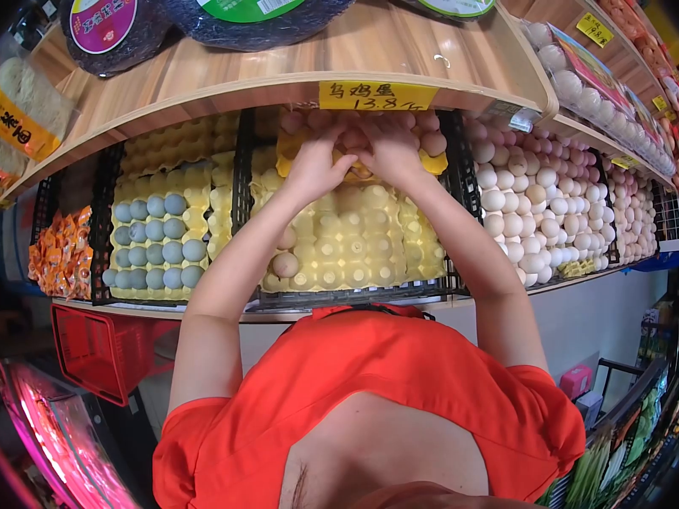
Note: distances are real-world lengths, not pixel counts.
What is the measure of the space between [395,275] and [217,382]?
36.4 cm

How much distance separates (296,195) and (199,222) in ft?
0.987

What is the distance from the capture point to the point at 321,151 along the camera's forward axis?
305mm

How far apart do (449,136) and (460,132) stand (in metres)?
0.025

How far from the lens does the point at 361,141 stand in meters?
0.359

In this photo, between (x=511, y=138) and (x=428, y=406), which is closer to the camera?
(x=428, y=406)

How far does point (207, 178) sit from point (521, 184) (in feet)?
2.155

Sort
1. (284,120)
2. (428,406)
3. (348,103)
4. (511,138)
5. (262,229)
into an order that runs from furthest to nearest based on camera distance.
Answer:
1. (511,138)
2. (284,120)
3. (262,229)
4. (348,103)
5. (428,406)

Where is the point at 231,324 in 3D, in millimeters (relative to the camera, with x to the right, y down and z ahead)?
(-137, 90, 304)

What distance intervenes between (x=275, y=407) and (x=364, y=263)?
1.109 ft

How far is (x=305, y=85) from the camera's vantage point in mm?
184

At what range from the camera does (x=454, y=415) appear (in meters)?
0.167

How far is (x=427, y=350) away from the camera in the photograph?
8.92 inches

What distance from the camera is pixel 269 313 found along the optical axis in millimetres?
499

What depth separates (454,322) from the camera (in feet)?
1.601

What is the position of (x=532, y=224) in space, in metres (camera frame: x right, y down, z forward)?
(0.393, -0.059, 0.421)

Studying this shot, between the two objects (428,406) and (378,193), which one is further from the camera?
(378,193)

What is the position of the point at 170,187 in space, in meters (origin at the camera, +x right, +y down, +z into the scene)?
(-0.364, -0.141, 0.461)

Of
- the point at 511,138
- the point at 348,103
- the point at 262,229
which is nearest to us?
the point at 348,103

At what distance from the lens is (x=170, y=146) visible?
458 millimetres

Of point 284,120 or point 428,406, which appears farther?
point 284,120

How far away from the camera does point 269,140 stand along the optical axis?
49.4cm

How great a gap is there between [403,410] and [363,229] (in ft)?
1.194
